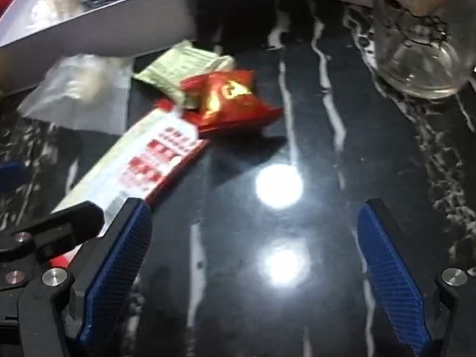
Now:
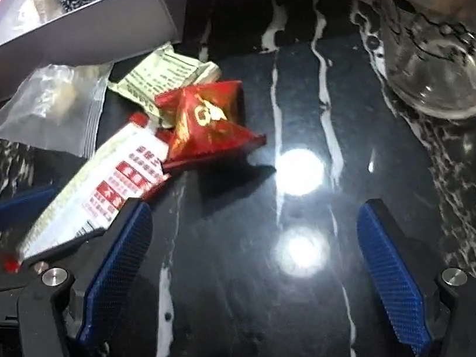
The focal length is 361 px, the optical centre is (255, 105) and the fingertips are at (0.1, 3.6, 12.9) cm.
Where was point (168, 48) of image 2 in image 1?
[187, 44]
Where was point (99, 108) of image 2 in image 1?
[125, 94]
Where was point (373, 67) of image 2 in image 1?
[364, 61]
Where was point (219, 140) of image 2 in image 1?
[245, 110]
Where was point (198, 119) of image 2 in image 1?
[226, 95]
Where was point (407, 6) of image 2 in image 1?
[396, 4]
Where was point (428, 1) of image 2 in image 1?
[410, 7]
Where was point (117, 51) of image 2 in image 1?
[135, 48]
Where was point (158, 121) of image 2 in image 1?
[183, 103]
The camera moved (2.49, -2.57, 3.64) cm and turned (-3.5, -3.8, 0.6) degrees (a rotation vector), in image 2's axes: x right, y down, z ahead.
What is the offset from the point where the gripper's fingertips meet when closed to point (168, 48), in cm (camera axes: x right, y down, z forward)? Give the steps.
In image 1: (187, 44)
Lens distortion: small
With the camera's turn undone = (187, 44) rotated by (3.5, 3.8, -0.6) degrees = (210, 22)
Shift in x = 210 − 168 = 42 px
Pixels from centre = 210 − 255 = -45 px
Depth = (focal length × move right − pixels from centre × move ahead) ÷ shift = (361 × 2.49 − (-45) × 3.64) ÷ 42 = (898.89 − (-163.8)) ÷ 42 = 1062.69 ÷ 42 = 25.3 cm
Right of the camera ≈ -6.2 cm
Down from the camera ≈ -4.1 cm
Offset = (right, down, depth) − fingertips = (-6.2, -4.1, 25.3) − (0.1, 3.6, 12.9) = (-6.3, -7.7, 12.4) cm
Is that point where the fingertips would close? no
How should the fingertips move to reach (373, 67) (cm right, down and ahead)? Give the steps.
In image 1: (364, 61)
Lens distortion: small
With the camera's turn undone = (364, 61) rotated by (3.5, 3.8, -0.6) degrees = (391, 36)
Shift in y = 36 − 67 = -31 px
Pixels from centre = 36 − 105 = -69 px
Depth = (focal length × move down − pixels from centre × move ahead) ÷ shift = (361 × (-2.57) − (-69) × 3.64) ÷ (-31) = (-927.77 − (-251.16)) ÷ (-31) = -676.61 ÷ (-31) = 21.8 cm
Right of the camera ≈ 7.5 cm
Down from the camera ≈ -2.4 cm
Offset = (right, down, depth) − fingertips = (7.5, -2.4, 21.8) − (0.1, 3.6, 12.9) = (7.4, -6.0, 8.9) cm
Is that point where the fingertips would close? no
